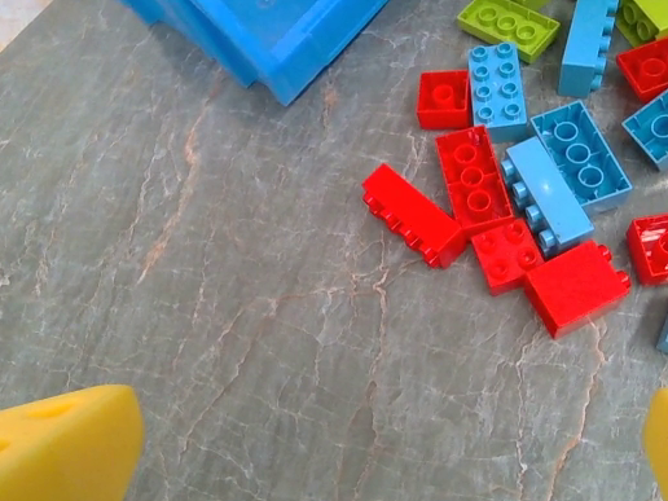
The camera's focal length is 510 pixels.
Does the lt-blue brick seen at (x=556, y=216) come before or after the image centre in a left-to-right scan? After
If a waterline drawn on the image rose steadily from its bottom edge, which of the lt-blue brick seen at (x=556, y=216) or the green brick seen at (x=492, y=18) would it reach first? The lt-blue brick
